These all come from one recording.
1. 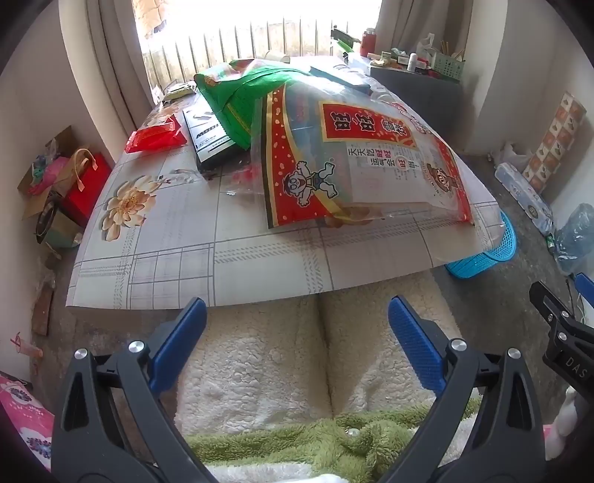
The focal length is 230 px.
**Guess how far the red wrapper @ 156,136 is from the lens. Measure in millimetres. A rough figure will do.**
294 mm

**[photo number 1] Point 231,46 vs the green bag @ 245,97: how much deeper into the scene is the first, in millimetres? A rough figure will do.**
1346 mm

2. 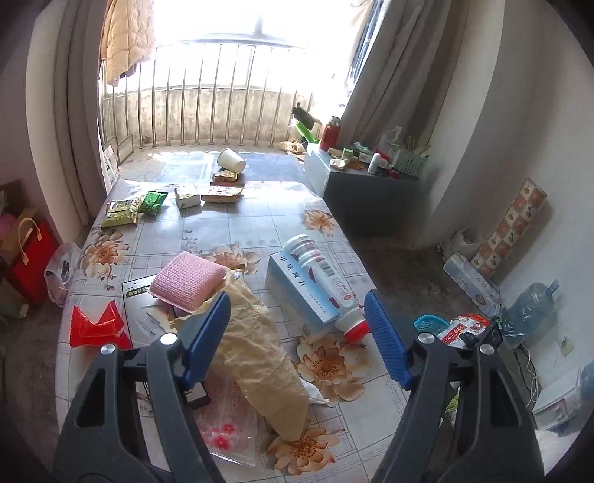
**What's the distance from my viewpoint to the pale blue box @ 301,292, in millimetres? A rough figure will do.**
299 mm

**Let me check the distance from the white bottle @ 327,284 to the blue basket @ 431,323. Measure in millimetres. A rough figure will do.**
625 mm

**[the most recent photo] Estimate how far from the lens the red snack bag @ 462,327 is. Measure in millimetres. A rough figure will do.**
519 mm

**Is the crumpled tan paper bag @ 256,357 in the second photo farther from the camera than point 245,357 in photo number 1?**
Yes

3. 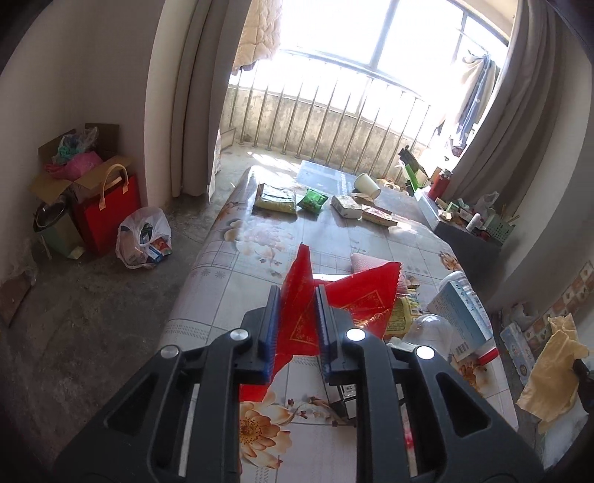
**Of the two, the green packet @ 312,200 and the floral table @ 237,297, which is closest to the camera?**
The floral table

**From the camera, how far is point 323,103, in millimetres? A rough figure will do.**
1866 mm

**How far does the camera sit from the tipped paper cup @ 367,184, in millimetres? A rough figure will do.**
774 mm

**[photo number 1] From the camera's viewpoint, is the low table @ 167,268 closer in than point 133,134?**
Yes

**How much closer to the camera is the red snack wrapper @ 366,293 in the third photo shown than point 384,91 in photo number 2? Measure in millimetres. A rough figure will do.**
868 mm

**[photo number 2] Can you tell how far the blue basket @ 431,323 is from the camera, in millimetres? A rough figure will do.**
696 mm

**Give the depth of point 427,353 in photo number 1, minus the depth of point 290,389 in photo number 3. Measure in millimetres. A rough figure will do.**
-148 mm

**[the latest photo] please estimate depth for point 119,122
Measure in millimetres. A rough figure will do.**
714 mm

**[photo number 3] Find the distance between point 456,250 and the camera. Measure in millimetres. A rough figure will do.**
988 mm

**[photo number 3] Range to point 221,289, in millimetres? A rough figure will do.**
299 mm

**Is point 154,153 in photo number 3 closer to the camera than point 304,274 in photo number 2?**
No

